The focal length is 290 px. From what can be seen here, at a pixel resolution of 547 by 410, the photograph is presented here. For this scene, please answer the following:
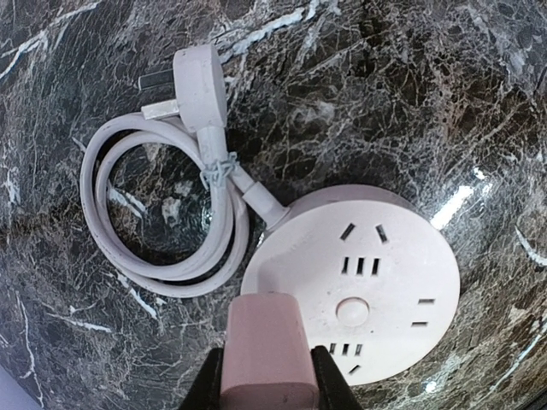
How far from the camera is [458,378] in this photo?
0.151 meters

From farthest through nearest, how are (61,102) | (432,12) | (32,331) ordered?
(32,331)
(61,102)
(432,12)

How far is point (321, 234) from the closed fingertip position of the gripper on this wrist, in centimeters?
5.1

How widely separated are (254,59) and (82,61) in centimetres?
10.9

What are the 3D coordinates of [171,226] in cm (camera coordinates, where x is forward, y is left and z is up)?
(15.6, 5.2, -1.1)

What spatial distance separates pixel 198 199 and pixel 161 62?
0.075m

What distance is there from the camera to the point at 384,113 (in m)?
0.121

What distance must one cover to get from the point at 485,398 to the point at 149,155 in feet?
0.978

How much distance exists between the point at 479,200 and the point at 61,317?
31.9 cm

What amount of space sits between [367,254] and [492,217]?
0.081 m

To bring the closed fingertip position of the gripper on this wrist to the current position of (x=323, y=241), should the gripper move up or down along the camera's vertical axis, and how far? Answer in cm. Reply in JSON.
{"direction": "up", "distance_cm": 4.0}

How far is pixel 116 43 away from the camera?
0.437 ft

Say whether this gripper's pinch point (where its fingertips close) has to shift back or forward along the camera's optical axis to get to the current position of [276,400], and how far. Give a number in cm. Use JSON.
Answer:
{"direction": "back", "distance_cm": 2.8}

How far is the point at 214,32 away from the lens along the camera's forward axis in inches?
4.89

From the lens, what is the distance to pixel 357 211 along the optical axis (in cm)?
10.7

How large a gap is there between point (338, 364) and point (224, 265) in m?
0.078

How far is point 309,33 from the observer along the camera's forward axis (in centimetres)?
11.7

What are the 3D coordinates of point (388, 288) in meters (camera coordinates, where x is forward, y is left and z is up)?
(0.112, -0.051, -0.034)

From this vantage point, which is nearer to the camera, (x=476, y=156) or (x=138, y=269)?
(x=476, y=156)

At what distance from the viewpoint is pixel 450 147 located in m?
0.119

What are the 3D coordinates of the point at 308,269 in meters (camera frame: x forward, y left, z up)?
(0.116, -0.017, -0.026)

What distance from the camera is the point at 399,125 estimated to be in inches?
4.78

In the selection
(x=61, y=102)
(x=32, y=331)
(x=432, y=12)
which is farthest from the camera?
(x=32, y=331)

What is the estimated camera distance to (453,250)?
5.16 inches

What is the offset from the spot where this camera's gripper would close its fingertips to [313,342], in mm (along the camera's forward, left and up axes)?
(32, -19, -9)

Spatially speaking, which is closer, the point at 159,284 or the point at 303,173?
the point at 303,173

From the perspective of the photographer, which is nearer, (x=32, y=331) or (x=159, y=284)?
(x=159, y=284)
